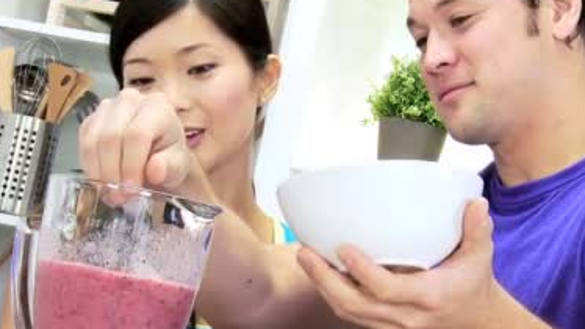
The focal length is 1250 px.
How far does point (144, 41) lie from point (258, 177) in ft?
2.46

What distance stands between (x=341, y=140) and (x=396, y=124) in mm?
312

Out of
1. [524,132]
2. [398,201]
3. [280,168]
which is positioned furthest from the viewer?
[280,168]

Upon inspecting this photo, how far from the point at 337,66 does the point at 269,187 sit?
292 millimetres

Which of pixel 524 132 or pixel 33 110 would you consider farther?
pixel 33 110

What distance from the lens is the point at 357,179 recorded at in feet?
2.47

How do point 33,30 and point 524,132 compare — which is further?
point 33,30

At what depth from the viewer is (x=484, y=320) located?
83 cm

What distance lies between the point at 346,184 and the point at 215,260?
1.22 ft

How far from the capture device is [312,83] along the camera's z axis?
2.36 metres

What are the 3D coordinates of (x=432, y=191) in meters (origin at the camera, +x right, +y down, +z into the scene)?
(0.08, 0.02, 0.74)

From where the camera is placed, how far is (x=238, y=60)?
1656mm

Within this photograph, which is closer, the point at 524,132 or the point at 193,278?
the point at 193,278

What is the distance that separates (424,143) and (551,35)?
86cm

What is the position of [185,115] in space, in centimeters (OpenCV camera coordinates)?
(-13, -6, 155)

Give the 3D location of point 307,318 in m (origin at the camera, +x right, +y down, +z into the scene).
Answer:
(0.01, 0.15, 1.25)

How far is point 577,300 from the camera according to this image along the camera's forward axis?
107cm

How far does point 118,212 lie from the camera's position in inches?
28.4

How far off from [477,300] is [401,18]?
71.4 inches

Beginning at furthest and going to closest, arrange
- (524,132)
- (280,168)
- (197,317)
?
1. (280,168)
2. (197,317)
3. (524,132)

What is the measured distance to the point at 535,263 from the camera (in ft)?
3.67

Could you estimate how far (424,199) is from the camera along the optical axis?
0.74 meters

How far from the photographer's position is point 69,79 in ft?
8.41
